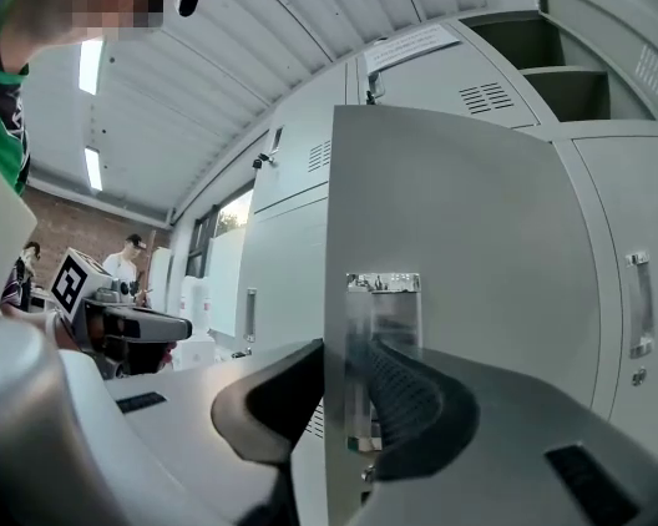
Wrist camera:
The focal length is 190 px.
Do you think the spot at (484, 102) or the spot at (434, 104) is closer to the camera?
the spot at (484, 102)
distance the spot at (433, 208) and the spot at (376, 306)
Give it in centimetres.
7.4 cm
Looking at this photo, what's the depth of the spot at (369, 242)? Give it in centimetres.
11.3 cm
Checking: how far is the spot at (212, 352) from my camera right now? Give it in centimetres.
137.2 cm
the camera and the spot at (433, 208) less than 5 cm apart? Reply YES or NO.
NO
